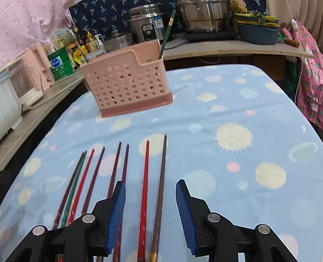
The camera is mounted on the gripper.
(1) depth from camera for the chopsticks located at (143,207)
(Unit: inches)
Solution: I'd say 8.0 in.
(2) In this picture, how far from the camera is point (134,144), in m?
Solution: It's about 0.308 m away.
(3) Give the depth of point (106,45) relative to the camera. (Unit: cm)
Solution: Its depth is about 88.3 cm.
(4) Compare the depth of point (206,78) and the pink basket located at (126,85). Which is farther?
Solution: Looks like point (206,78).
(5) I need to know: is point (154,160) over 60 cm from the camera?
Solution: No
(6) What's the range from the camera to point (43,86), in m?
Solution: I'd say 0.676 m.
